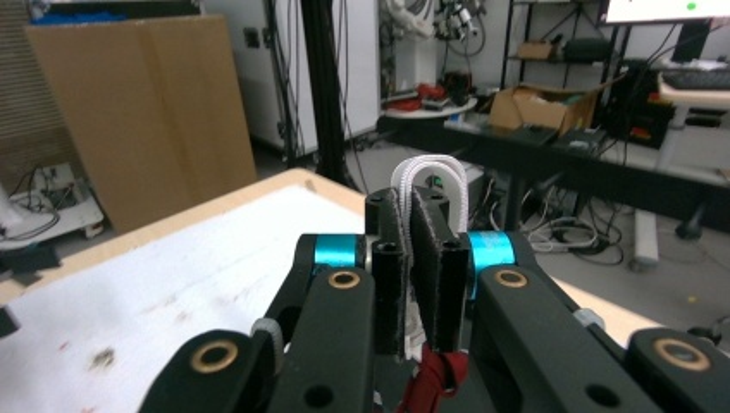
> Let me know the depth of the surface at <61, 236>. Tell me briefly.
The distance between the lens and the surface at <61, 236> is 1757 millimetres.
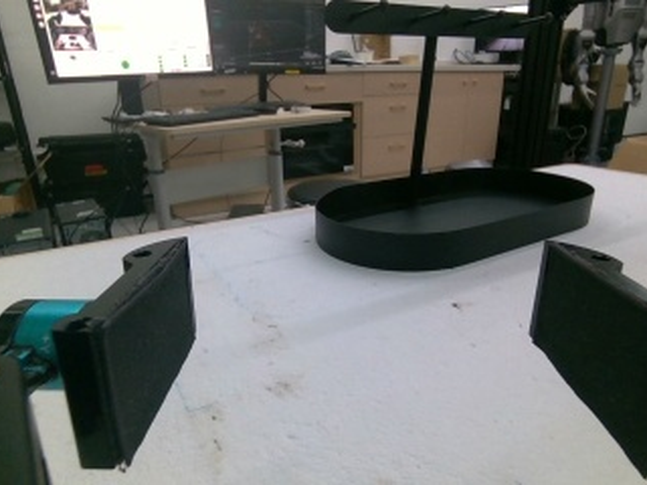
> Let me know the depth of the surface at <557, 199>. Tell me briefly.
The distance between the lens and the surface at <557, 199> is 522 millimetres.
